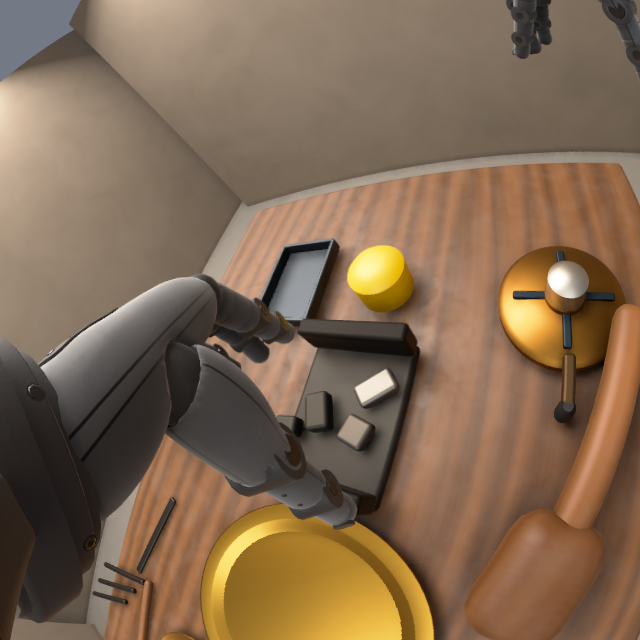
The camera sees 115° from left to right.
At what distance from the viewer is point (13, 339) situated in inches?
52.00

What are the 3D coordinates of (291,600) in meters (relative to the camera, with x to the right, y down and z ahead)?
(-0.038, 0.372, 0.306)

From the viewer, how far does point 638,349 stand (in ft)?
0.663

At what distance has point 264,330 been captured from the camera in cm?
17.8

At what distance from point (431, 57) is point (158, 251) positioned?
2235 mm

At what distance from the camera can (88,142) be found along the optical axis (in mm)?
1602

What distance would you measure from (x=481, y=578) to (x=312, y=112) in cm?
213.8

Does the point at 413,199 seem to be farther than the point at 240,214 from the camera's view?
No

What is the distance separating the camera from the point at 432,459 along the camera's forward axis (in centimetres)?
33.4

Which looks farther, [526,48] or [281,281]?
[281,281]

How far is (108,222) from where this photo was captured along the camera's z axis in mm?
1843

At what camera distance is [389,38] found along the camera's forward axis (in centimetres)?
112.0

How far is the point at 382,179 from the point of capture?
1.936 metres

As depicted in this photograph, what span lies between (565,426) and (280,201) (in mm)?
2525

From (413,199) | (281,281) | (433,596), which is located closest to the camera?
(433,596)

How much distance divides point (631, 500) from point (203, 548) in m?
0.606

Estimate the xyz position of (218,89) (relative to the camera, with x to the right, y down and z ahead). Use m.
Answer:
(-0.666, -1.513, 1.639)

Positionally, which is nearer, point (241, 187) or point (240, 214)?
point (241, 187)

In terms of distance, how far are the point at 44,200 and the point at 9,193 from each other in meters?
0.269

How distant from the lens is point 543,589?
5.81 inches

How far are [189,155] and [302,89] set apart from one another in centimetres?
129.5

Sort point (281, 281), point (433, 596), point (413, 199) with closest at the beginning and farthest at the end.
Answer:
point (433, 596) < point (413, 199) < point (281, 281)

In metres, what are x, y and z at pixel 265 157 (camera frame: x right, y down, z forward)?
(-0.406, -1.210, 2.141)
